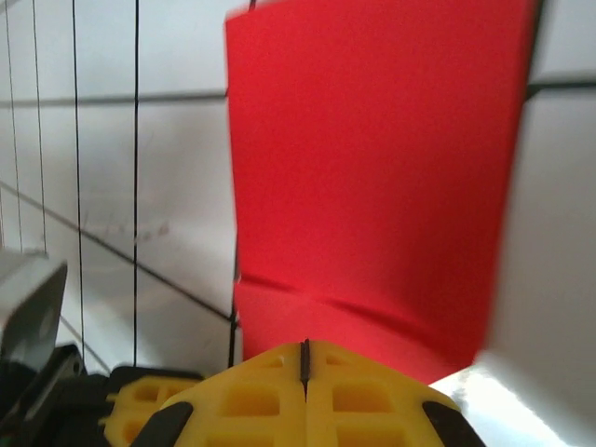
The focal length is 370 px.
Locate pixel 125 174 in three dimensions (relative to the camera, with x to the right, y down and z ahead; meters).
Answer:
(-0.110, -0.034, 0.233)

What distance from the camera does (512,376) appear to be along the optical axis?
3.69 inches

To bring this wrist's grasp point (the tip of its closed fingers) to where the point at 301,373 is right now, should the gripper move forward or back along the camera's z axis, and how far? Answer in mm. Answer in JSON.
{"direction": "back", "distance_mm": 20}

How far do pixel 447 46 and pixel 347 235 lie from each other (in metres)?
0.061

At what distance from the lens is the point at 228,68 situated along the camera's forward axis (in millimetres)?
154

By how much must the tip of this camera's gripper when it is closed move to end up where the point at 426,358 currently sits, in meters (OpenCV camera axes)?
(0.036, 0.004, 0.014)

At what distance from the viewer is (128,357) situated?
0.257 meters

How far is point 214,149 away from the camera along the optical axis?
168 mm

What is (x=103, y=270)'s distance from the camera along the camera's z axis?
0.893ft

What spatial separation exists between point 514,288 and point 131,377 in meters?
0.151

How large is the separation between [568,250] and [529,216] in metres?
0.011

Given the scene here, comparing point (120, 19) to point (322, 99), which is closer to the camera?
point (322, 99)

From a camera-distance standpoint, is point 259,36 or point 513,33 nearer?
point 513,33

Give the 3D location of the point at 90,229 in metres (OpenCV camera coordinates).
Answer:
(-0.160, 0.002, 0.282)

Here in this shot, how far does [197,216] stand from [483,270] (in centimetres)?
13.2

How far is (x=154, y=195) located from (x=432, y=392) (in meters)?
0.185

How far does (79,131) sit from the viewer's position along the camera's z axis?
279 mm

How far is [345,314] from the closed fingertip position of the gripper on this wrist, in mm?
37

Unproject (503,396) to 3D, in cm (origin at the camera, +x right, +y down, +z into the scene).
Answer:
(5.4, 4.4, 9.6)

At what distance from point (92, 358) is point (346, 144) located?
30.0 centimetres

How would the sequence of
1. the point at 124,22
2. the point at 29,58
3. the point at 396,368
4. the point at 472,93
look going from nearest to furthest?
the point at 472,93 < the point at 396,368 < the point at 124,22 < the point at 29,58

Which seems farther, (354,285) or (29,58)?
(29,58)

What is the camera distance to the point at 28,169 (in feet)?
1.280

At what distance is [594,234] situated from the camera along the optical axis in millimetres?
80

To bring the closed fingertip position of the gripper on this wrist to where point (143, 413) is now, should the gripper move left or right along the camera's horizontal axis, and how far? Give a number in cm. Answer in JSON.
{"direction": "left", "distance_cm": 6.1}

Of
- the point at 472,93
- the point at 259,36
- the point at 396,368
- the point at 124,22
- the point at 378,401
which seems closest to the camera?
the point at 378,401

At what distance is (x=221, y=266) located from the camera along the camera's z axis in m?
0.173
